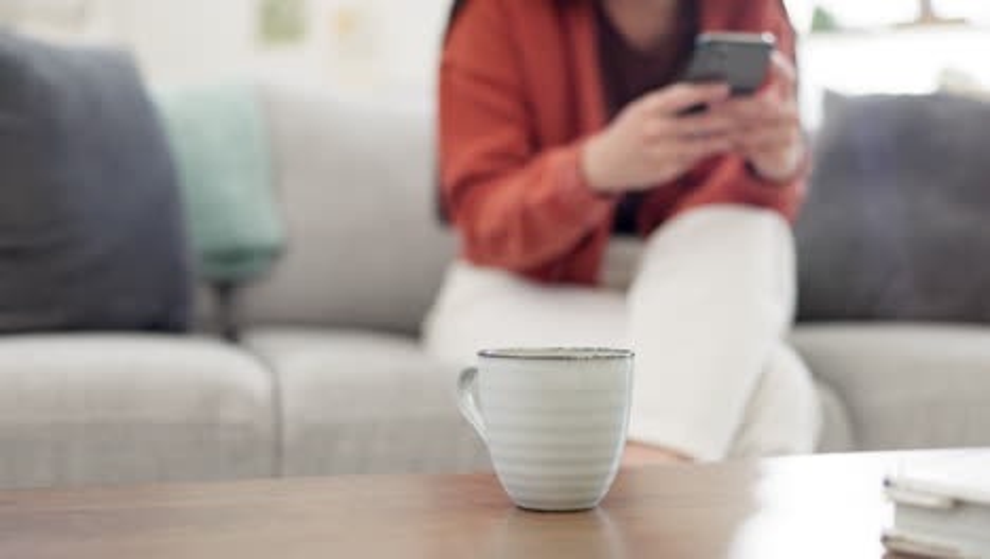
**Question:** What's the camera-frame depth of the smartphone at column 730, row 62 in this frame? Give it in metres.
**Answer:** 1.737 m

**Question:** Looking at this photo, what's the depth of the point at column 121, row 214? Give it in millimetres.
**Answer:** 2224 mm

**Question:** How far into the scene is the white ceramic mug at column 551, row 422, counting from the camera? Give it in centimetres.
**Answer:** 116.9 cm

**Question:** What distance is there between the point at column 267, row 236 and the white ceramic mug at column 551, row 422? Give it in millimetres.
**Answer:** 1321 mm

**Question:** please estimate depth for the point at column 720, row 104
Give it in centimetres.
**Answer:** 183.0 cm

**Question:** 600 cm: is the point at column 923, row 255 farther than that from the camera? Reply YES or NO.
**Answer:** NO

